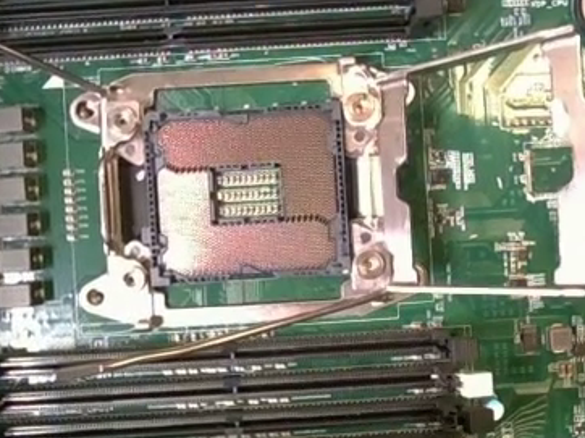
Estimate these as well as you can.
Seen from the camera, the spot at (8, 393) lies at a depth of 19.2 centimetres.
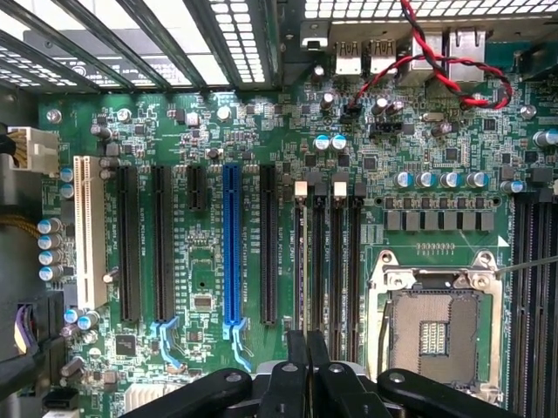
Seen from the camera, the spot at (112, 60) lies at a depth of 15.8 centimetres.
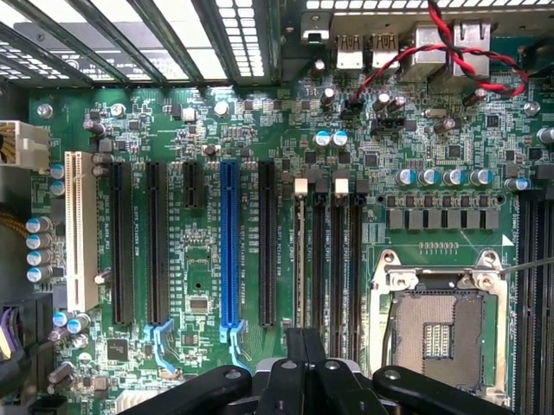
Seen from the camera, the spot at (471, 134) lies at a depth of 18.8 centimetres.
